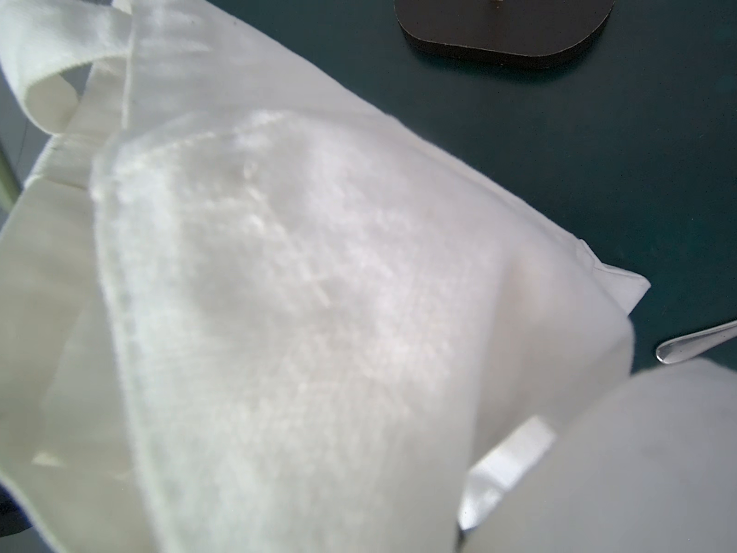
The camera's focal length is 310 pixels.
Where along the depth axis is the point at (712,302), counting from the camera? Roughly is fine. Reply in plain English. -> The z-distance from the camera to the point at (712,302) is 0.22 m.
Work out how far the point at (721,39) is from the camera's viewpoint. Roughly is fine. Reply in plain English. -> The distance between the camera and the point at (721,39) comes out to 0.24 m.
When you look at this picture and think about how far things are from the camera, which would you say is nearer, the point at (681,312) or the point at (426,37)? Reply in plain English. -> For the point at (681,312) versus the point at (426,37), closer to the camera is the point at (681,312).
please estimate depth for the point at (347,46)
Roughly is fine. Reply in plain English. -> In camera coordinates, the point at (347,46) has a depth of 0.38 m.
